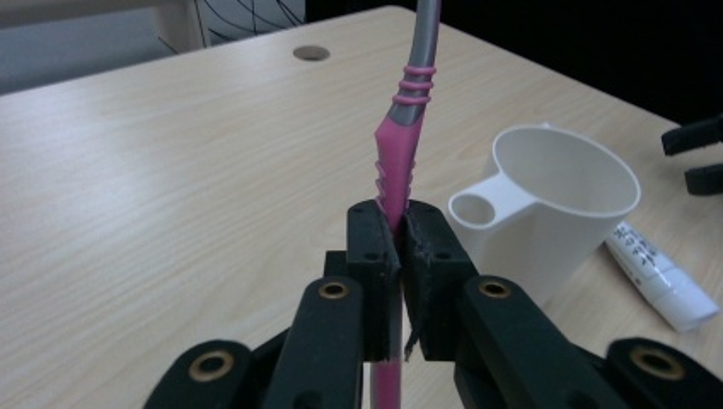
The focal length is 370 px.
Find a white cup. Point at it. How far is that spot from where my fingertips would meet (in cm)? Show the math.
Where the fingertips would meet: at (393, 229), depth ~ 11.4 cm
White cup: at (532, 217), depth ~ 17.8 cm
Forward = object depth - fingertip depth = 17.8 - 11.4 = 6.4 cm
Right of the fingertips ~ 7.3 cm
Down from the fingertips ~ -0.1 cm
Total distance = sqrt(forward**2 + right**2 + down**2) = sqrt(6.4**2 + 7.3**2 + (-0.1)**2) = 9.7 cm
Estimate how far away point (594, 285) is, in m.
0.262
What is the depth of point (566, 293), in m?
0.254
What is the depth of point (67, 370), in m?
0.193
